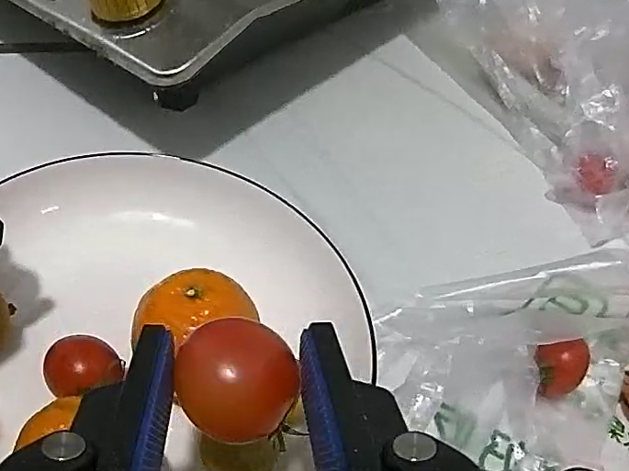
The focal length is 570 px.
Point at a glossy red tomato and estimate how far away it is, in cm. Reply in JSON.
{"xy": [235, 379], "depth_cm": 11.2}
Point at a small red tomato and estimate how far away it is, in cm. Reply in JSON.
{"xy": [77, 363], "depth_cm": 17.3}
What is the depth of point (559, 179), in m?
0.315
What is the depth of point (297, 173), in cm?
30.1
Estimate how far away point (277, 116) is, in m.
0.336
